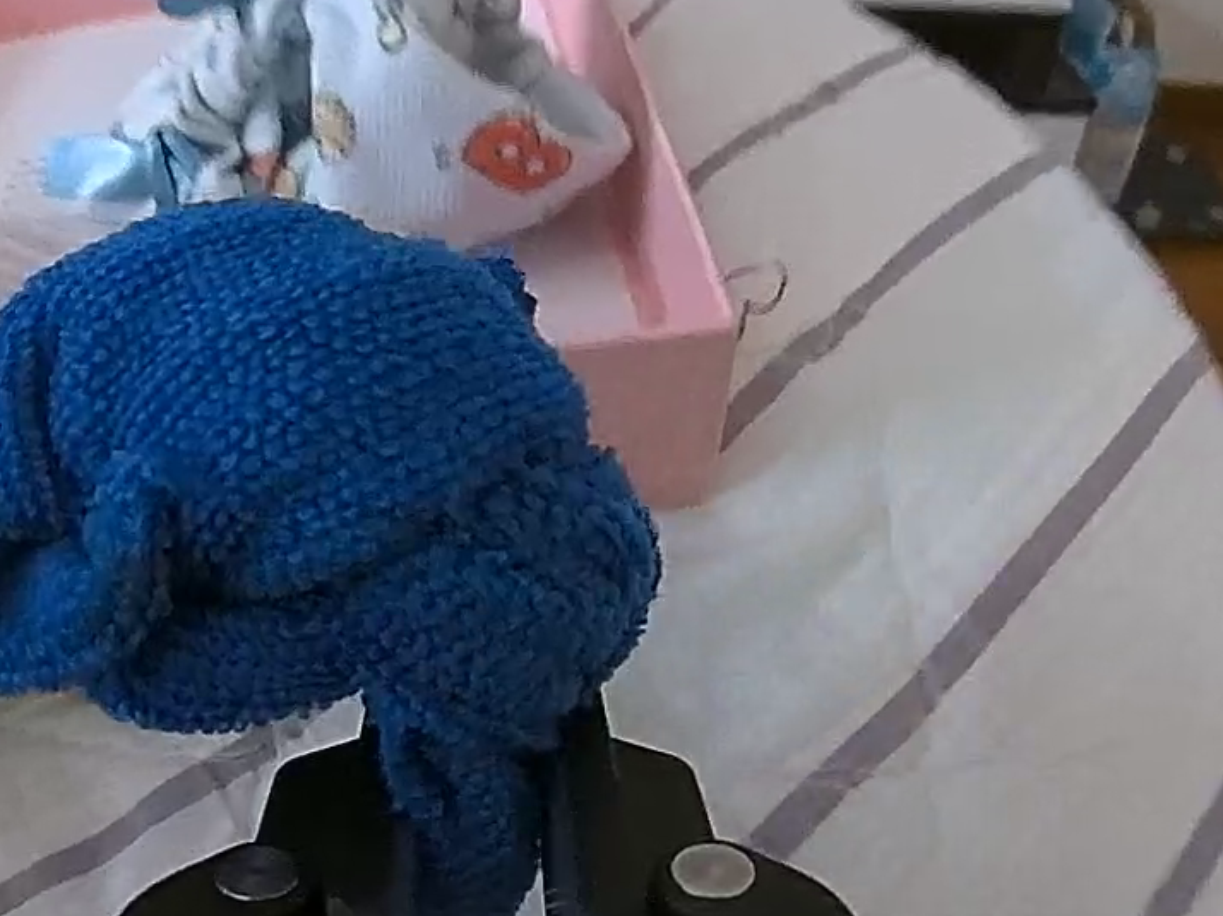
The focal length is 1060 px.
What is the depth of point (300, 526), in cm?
7.7
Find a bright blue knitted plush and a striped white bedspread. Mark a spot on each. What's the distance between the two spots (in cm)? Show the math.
Bright blue knitted plush: at (281, 463), depth ≈ 7.6 cm
Striped white bedspread: at (966, 533), depth ≈ 20.0 cm
Gap across the image ≈ 11.7 cm
Depth gap = 20.0 - 7.6 = 12.4 cm
Distance = sqrt(gap across the image^2 + depth gap^2) = sqrt(11.7^2 + 12.4^2) = 17.0 cm
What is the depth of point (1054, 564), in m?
0.19
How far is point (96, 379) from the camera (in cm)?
7.9
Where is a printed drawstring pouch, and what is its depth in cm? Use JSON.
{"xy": [415, 107], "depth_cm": 21.0}
